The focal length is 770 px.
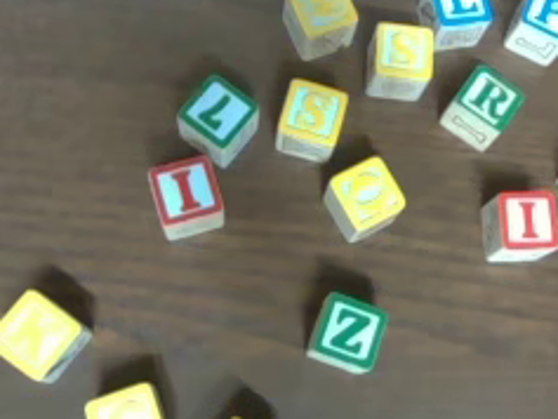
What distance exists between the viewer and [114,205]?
399 mm

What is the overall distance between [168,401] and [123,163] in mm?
123

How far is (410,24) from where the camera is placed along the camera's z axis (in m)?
0.435

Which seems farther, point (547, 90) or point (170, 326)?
point (547, 90)

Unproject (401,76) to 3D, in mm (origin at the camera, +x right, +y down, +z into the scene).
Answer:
(65, -69, 395)

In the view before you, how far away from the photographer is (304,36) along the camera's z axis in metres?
0.401

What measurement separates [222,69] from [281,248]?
10.4cm

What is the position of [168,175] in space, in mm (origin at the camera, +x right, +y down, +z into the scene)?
(-51, -16, 373)

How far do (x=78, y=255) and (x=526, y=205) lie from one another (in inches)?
8.89

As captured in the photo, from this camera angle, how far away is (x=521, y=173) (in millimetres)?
416

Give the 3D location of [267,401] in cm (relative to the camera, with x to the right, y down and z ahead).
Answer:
(-0.5, 9.4, 37.8)

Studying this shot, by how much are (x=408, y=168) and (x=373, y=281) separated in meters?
0.066

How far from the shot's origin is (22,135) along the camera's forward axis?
40.6 cm

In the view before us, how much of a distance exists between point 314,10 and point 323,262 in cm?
13.1

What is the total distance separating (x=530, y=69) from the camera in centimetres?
43.3

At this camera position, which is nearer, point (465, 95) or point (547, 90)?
point (465, 95)

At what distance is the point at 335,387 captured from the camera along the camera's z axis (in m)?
0.381

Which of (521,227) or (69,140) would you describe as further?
(69,140)

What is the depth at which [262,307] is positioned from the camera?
1.278ft

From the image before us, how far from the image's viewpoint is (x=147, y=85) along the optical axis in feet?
1.367

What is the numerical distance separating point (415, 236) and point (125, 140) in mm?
160
